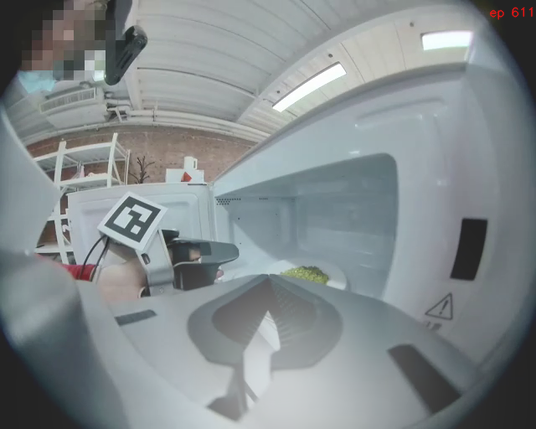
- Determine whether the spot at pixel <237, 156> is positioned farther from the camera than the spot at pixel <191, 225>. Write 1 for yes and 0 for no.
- 1
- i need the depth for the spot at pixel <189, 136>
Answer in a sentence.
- The distance between the lens and the spot at pixel <189, 136> is 1.90 m.
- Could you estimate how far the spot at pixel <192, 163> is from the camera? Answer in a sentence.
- The distance from the camera to the spot at pixel <192, 163> is 1.58 m.
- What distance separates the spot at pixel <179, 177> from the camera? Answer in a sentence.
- The spot at pixel <179, 177> sits 1.39 m from the camera.
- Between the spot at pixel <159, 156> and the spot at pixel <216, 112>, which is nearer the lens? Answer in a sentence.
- Of the spot at pixel <216, 112> and the spot at pixel <159, 156>, the lower depth value goes to the spot at pixel <159, 156>.
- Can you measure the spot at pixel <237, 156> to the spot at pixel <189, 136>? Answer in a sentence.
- The distance from the spot at pixel <237, 156> to the spot at pixel <189, 136> is 1.01 m.
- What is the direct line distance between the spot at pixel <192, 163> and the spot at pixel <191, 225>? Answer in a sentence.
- The distance separating the spot at pixel <192, 163> and the spot at pixel <191, 225> is roughly 1.79 m.
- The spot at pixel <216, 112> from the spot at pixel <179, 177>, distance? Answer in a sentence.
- From the spot at pixel <216, 112> to the spot at pixel <179, 177> it is 1.56 m.
